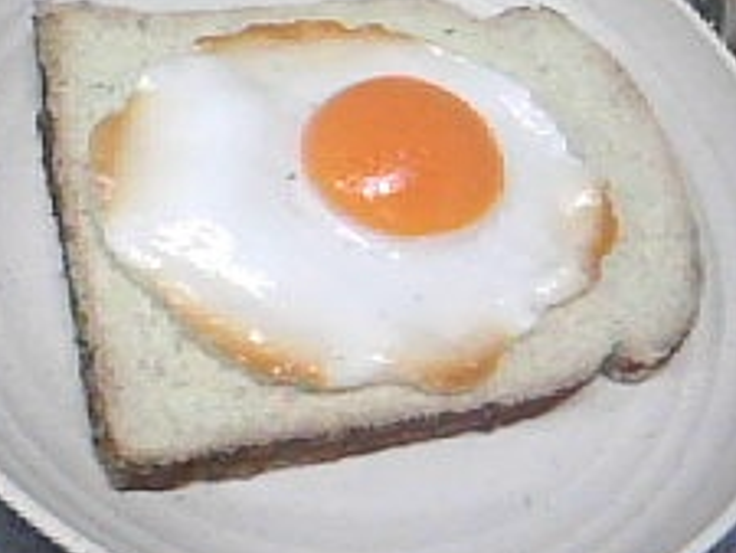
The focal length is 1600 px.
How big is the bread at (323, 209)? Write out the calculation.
Physical size: about 13.5 cm
Edge pixels: (64, 254), (671, 150)
Size in pixels = sqrt((671 - 64)^2 + (254 - 150)^2) = 616 px
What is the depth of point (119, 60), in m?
0.335
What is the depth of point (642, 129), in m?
0.359
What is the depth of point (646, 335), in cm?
32.9
